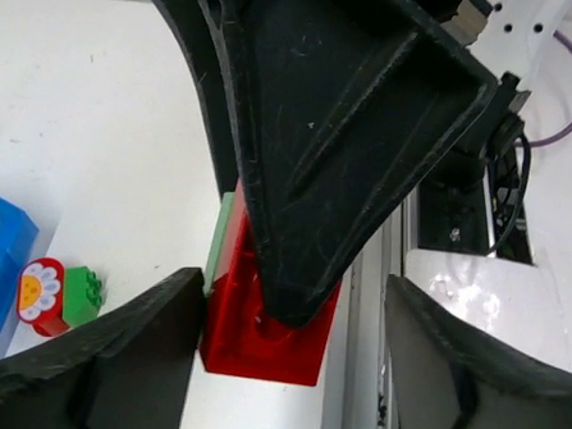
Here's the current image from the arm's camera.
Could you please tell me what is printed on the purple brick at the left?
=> That brick is red; it shows a flower.
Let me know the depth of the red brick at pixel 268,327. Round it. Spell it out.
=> Thirteen centimetres
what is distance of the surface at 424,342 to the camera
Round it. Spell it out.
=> Nine centimetres
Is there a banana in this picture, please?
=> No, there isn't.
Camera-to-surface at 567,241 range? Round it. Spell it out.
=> Fifty centimetres
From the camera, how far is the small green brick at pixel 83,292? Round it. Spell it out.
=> Forty-four centimetres
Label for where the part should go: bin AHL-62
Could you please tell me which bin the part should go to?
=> Bin AHL-62
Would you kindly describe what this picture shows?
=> Black gripper parts surround toy bricks over a white surface, with a metal rail and some cables to the right.
